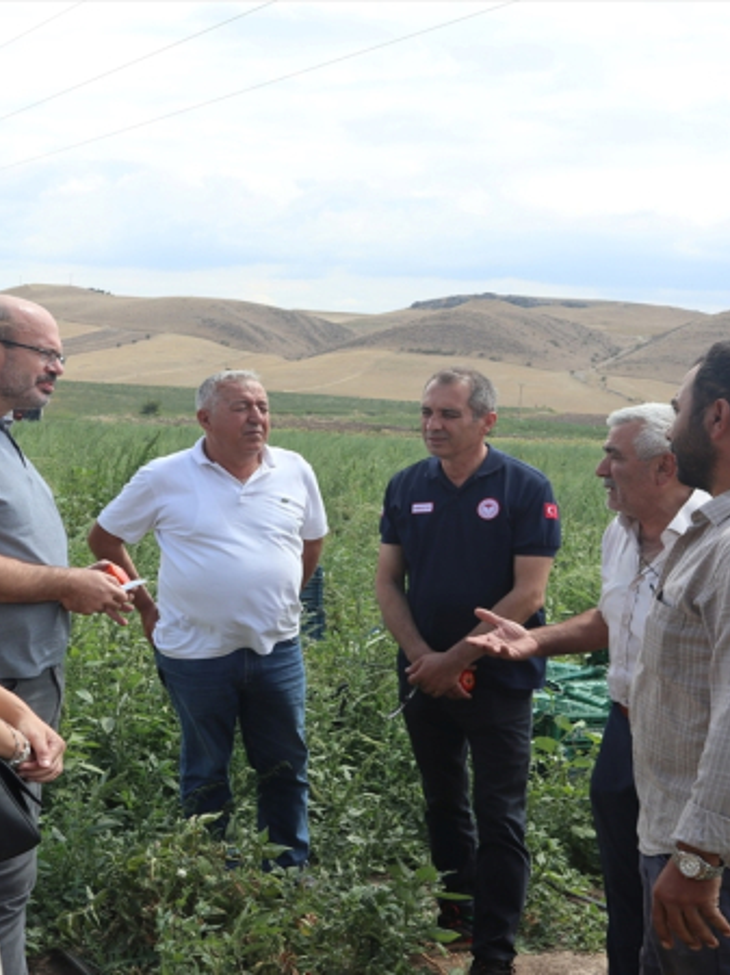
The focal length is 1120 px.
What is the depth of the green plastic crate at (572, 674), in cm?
626.2
